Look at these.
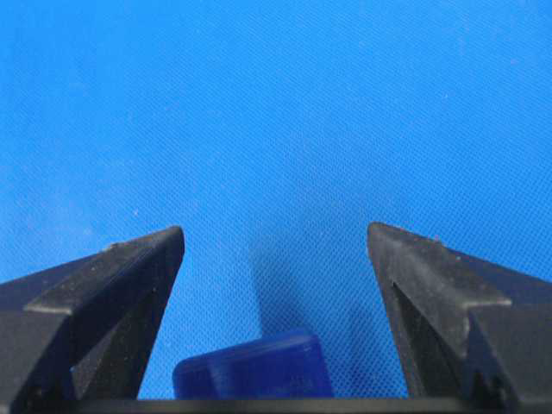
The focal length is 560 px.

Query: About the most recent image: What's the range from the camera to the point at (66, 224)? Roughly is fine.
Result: 8 in
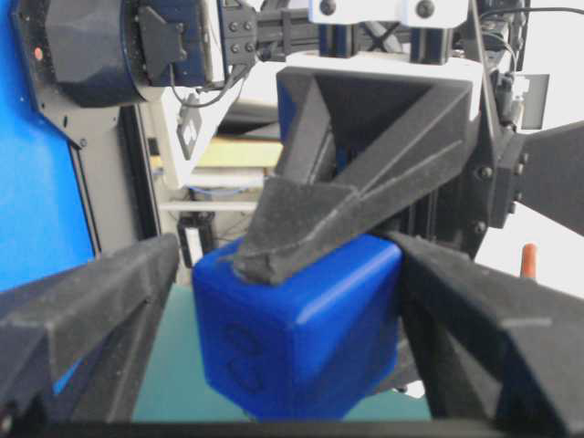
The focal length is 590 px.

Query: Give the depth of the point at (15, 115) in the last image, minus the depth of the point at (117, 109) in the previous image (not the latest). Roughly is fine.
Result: 12 in
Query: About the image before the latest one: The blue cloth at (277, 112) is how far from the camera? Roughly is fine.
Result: 8 in
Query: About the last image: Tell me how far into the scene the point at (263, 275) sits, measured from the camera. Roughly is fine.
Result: 6 in
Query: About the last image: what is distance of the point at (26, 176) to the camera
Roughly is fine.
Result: 21 in
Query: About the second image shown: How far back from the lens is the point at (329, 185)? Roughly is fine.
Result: 6 in
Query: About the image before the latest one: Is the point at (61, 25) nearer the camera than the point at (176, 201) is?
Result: no
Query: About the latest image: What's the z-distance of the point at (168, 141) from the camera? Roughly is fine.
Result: 40 in
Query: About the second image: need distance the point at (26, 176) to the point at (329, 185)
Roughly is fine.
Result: 18 in
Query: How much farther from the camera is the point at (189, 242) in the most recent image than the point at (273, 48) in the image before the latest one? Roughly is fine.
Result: 99 in
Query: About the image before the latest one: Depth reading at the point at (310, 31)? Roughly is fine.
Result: 9 in
